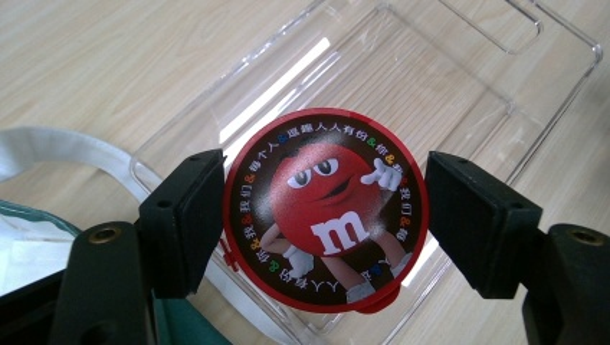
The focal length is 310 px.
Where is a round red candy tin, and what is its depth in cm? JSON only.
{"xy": [324, 200], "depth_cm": 9.0}
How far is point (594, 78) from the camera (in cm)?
28.3
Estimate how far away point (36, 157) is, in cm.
18.4
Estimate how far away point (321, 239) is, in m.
0.088
